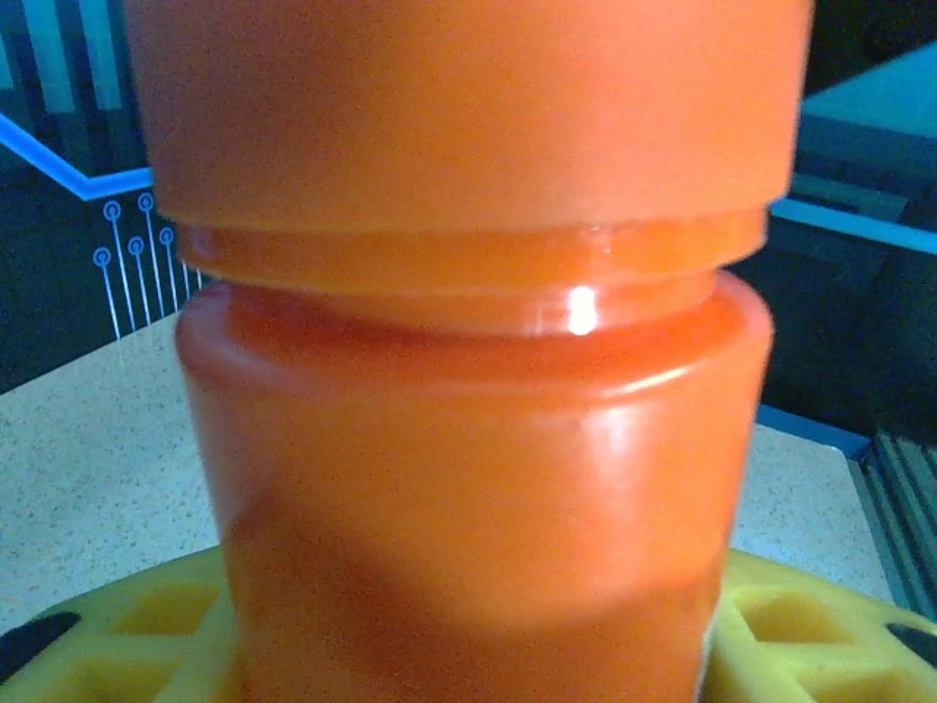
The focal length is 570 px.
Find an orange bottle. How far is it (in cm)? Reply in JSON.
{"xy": [476, 358], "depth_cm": 4.3}
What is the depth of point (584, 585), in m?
0.047
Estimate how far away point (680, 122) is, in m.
0.040
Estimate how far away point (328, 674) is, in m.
0.052
